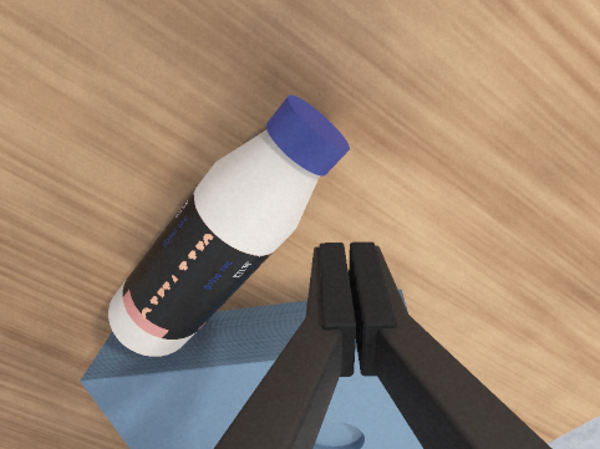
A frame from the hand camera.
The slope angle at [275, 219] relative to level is 30°.
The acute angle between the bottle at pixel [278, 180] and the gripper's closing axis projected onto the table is 49°.
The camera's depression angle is 58°.
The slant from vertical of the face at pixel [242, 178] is 50°.
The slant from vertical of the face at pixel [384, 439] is 90°.
